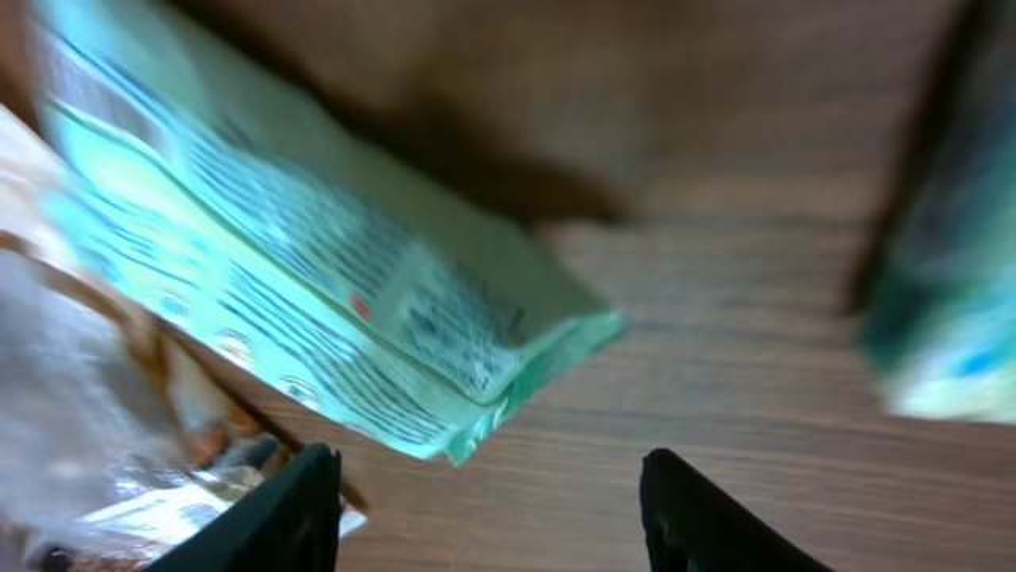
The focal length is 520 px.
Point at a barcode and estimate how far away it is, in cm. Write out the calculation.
Location: (75, 85)
Opposite edges: (41, 58), (167, 152)
Span in the image = √((167 - 41)² + (152 - 58)²) = 157 px
Real span ≈ 2.8 cm
Distance = focal length × real span / span in the image = 520 × 2.8 / 157 = 9.3 cm
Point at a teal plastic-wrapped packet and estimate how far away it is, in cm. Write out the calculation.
Location: (372, 293)
Opposite edges: (43, 83), (530, 395)
Span in the image = √((530 - 43)² + (395 - 83)²) = 578 px
Real span ≈ 11.3 cm
Distance = focal length × real span / span in the image = 520 × 11.3 / 578 = 10.2 cm
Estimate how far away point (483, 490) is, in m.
0.185
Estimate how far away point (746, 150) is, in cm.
9.9
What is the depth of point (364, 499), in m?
0.206
